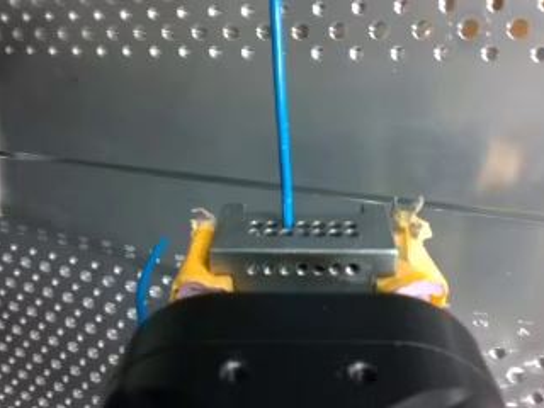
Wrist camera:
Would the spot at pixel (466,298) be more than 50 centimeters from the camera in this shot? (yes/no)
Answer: No
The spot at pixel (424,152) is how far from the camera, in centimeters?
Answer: 24.0 centimeters
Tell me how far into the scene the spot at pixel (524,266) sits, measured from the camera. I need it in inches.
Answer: 9.1 inches
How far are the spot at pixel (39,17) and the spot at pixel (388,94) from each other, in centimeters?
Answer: 22.8 centimeters
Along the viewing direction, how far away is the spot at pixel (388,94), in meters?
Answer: 0.241 meters
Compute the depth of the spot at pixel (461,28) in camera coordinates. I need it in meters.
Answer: 0.220 meters
